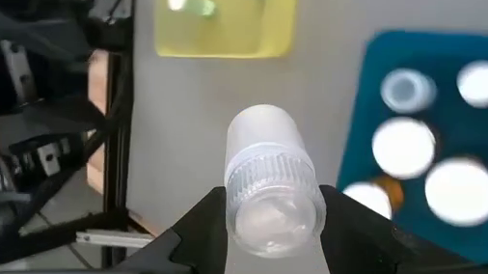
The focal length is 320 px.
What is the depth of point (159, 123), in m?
0.563
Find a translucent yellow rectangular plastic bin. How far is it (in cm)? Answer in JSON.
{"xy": [247, 31], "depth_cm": 40.8}
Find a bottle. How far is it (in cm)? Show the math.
Location: (275, 214)
Opposite edges: (225, 183), (314, 178)
Apparent size = sqrt((314 - 225)^2 + (183 - 178)^2) = 89 px
Real size ≈ 2.8 cm
Depth = focal length * real size / apparent size = 320 * 2.8 / 89 = 10.1 cm
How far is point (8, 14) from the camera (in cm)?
16.6
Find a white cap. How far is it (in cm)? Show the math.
Location: (461, 186)
Opposite edges: (462, 157), (462, 226)
Apparent size = 226 - 157 = 69 px
Real size ≈ 5.1 cm
Depth = focal length * real size / apparent size = 320 * 5.1 / 69 = 23.7 cm
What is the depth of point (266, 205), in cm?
9.2
